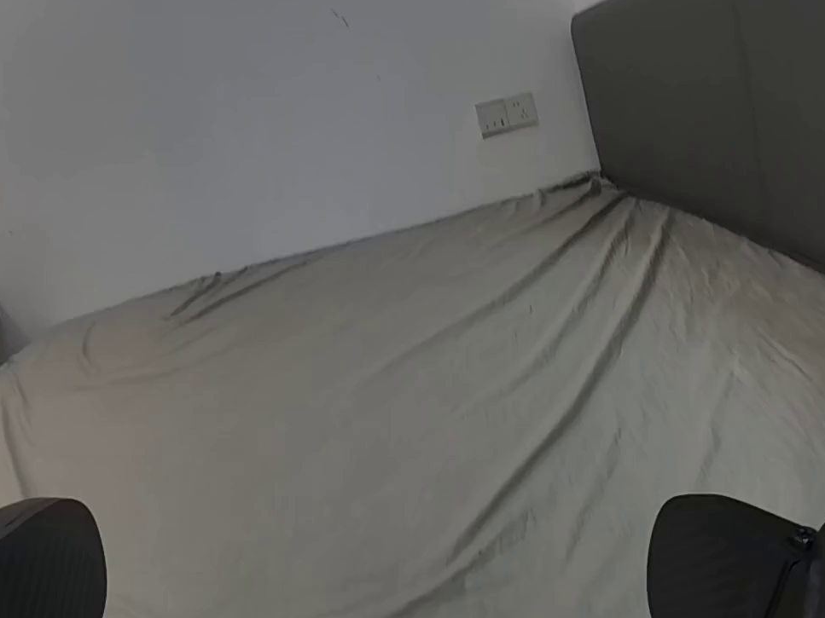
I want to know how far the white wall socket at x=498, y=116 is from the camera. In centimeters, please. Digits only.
135.8

